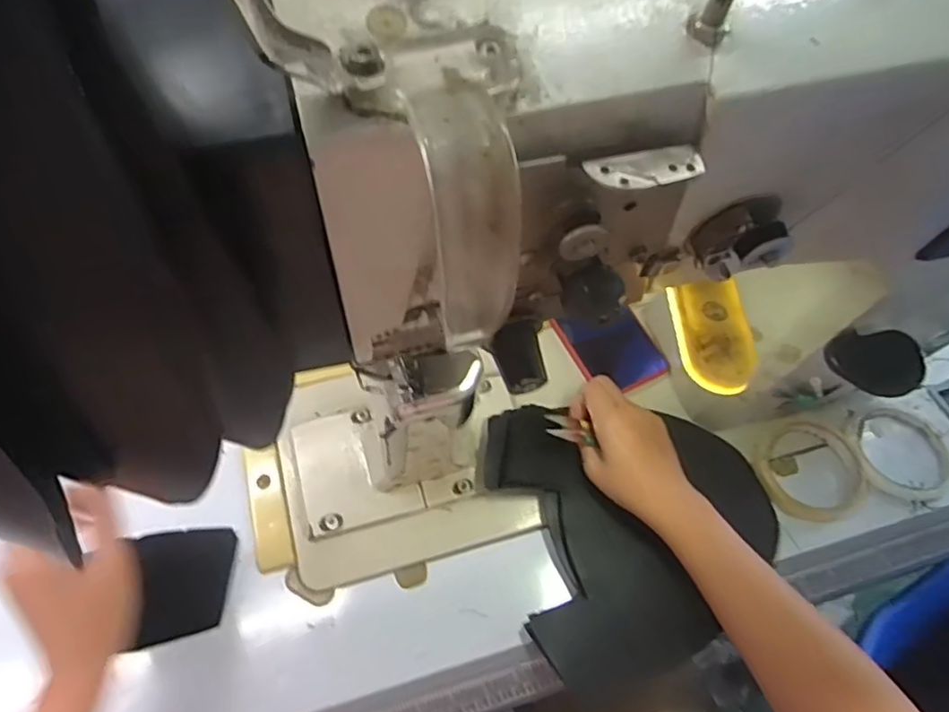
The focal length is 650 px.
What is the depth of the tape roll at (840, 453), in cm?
57.0
